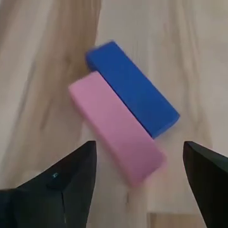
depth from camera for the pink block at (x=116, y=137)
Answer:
121 mm.
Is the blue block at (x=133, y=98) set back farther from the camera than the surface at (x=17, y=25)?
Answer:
No.
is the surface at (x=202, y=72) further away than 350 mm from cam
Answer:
No.
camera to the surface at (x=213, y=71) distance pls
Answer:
About 163 mm.
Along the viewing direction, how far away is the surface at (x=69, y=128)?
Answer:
137 mm from the camera.
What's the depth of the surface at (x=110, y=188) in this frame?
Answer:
Approximately 122 mm.
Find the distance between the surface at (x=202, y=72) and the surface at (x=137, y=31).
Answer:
Somewhere around 66 mm.
